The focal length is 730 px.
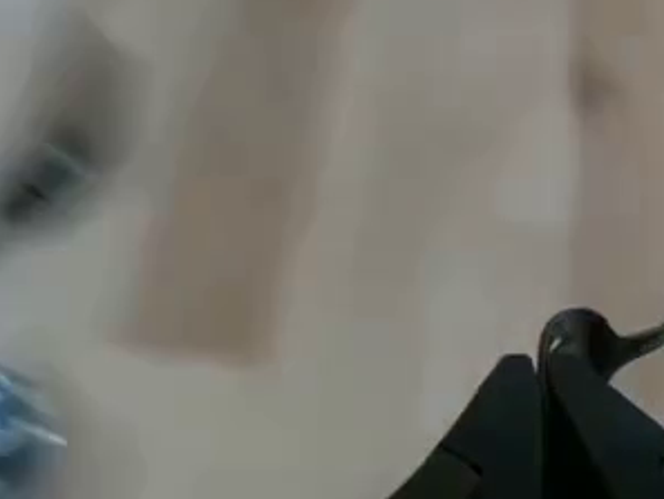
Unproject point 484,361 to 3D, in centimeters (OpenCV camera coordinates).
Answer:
(4.4, 3.3, 20.6)

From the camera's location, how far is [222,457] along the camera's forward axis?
0.662ft

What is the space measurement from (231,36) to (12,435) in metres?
0.15

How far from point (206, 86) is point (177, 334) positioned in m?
0.09

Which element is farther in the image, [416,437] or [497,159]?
[497,159]

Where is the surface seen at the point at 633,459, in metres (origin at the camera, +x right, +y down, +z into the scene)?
(0.030, 0.021, 0.067)

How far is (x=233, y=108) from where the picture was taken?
0.854 feet

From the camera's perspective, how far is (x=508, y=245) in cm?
22.4

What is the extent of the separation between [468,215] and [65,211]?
126 mm

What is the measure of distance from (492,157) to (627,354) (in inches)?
3.14

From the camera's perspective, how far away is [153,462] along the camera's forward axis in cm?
20.3

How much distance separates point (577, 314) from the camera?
0.21 metres

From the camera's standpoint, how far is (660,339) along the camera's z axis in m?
0.20

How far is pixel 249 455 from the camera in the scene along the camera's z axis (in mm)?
201

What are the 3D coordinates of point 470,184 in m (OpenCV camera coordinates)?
(0.046, -0.021, 0.236)

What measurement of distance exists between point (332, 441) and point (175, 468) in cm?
4.1

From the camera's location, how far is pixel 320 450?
0.20m

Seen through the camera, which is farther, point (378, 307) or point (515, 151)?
point (515, 151)

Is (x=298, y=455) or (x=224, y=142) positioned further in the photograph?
(x=224, y=142)

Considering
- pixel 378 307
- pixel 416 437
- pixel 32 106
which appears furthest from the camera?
pixel 32 106

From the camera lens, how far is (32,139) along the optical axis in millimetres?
260

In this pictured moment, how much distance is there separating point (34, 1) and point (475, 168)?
175 millimetres

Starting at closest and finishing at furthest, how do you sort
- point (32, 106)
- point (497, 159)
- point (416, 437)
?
point (416, 437) < point (497, 159) < point (32, 106)
